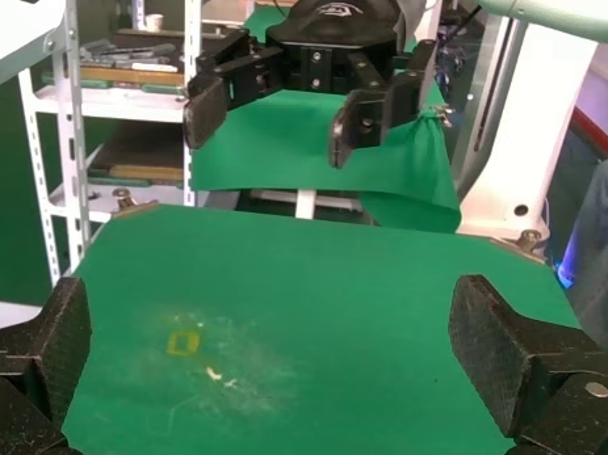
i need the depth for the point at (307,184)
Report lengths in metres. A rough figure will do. 1.38 m
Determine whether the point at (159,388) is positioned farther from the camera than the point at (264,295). no
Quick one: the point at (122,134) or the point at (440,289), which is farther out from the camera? the point at (122,134)
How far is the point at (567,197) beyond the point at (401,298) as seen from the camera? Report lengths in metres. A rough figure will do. 2.14 m
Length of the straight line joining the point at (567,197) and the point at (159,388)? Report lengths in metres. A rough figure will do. 2.68 m
